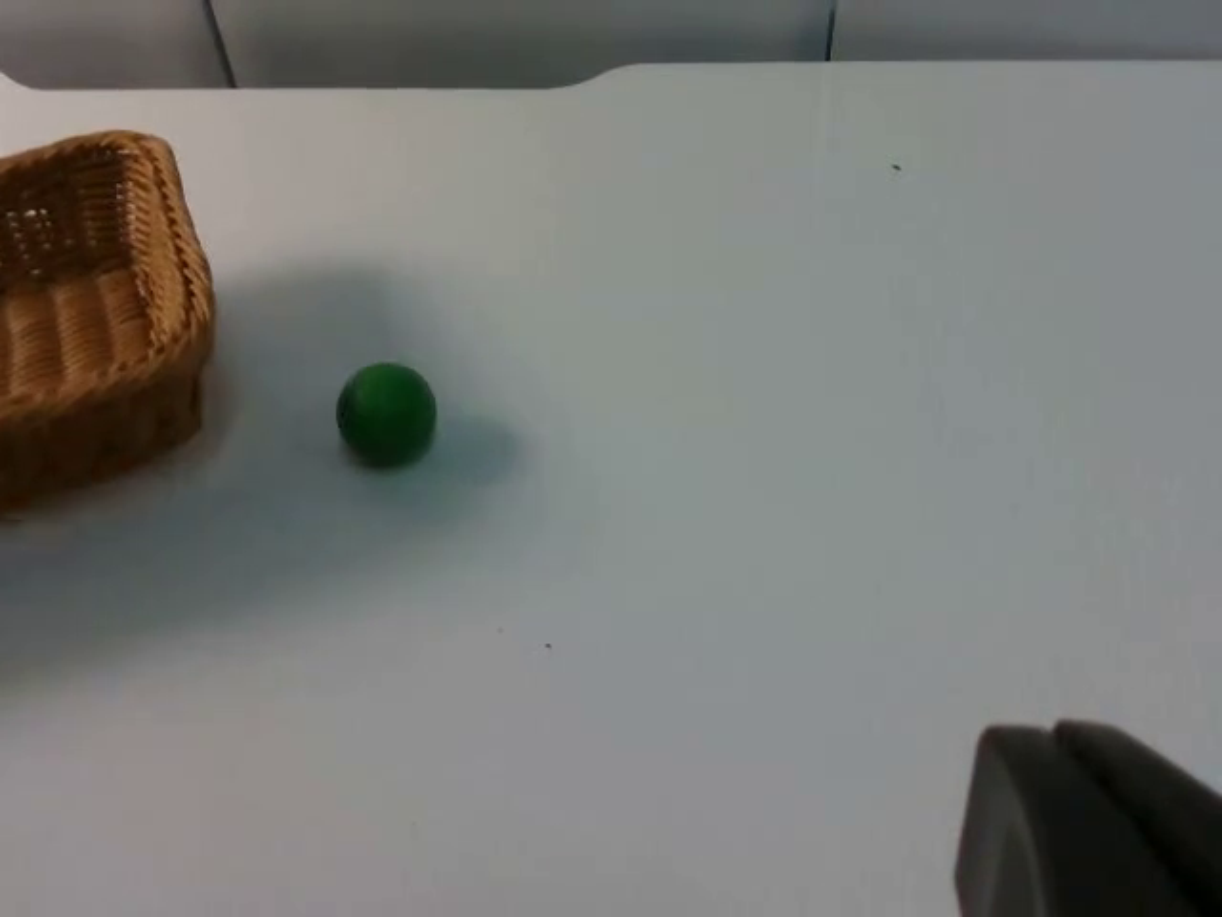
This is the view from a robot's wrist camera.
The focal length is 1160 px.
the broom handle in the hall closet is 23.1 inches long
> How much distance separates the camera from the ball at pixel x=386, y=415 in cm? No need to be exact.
51cm
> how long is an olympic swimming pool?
50 meters
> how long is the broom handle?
23.1 inches
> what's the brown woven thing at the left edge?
a wicker basket
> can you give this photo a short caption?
tabletop with a basket and ball
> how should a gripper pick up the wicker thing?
gently pinch it by the rim
